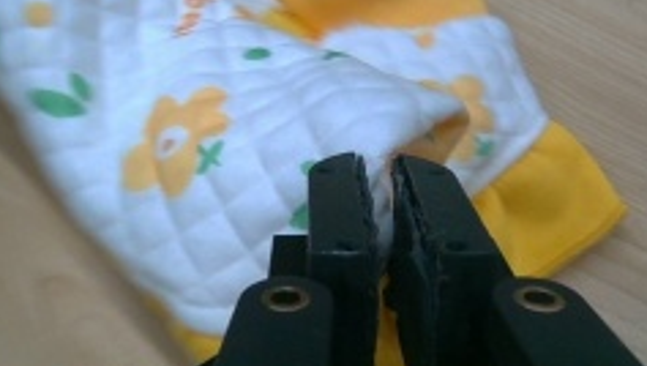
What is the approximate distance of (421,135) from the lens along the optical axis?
124 millimetres

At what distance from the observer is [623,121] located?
19.1 cm

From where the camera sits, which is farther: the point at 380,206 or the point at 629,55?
the point at 629,55

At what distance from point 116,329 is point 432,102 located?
0.369 feet

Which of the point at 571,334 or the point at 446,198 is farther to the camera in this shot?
the point at 446,198

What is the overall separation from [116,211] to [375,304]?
6.3 cm

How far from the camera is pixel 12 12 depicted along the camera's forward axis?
0.144 meters

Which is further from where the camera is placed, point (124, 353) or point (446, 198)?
point (124, 353)

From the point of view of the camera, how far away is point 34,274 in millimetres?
186

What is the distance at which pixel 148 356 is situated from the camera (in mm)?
168

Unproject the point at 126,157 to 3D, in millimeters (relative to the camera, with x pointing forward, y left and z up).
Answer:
(123, 41, 5)

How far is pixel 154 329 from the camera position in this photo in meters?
0.172

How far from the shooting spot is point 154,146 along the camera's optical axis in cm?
11.8

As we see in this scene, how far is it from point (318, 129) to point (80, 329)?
11.1 cm

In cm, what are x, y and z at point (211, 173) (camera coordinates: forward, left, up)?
(10.3, 1.9, 0.2)

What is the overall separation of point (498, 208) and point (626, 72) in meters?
0.082

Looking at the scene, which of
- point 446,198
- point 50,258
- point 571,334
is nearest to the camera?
point 571,334

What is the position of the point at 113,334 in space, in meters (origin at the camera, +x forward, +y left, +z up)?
(0.173, 0.061, -0.044)

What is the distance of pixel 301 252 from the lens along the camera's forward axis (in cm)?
8.7

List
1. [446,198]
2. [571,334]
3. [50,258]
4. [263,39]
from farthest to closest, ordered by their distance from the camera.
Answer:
[50,258] → [263,39] → [446,198] → [571,334]

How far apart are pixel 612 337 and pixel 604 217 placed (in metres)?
0.113

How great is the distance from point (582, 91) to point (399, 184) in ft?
0.428

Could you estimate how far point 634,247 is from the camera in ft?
0.553
